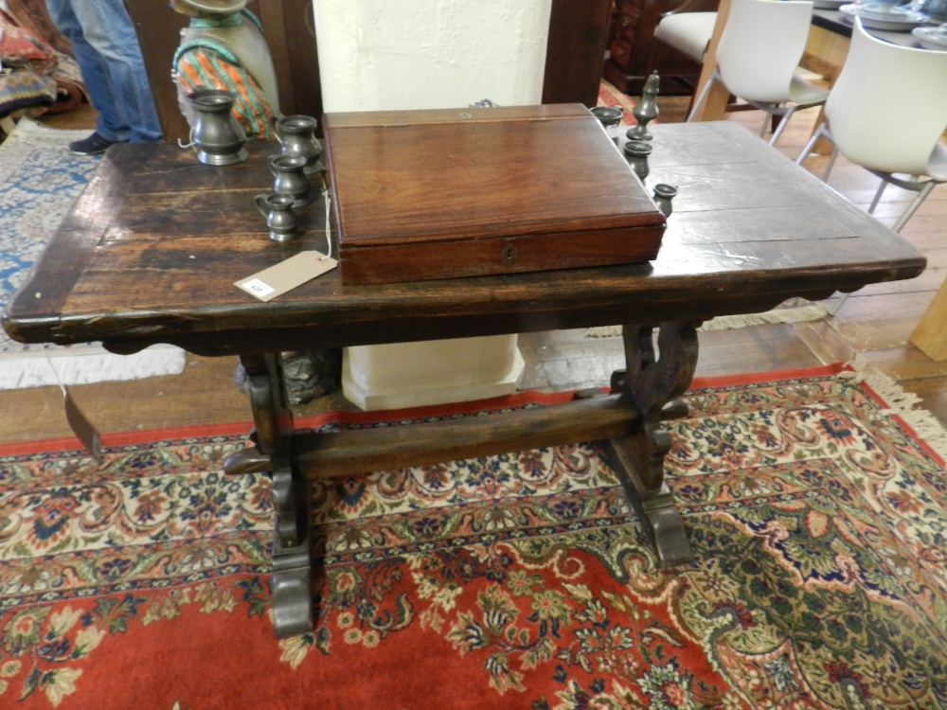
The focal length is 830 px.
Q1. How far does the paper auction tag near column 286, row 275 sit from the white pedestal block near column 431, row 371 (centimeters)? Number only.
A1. 65.6

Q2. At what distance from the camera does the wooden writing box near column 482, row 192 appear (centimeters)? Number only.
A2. 102.1

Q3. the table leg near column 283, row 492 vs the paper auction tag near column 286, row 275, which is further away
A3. table leg

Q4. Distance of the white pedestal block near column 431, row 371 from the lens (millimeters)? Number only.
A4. 1629

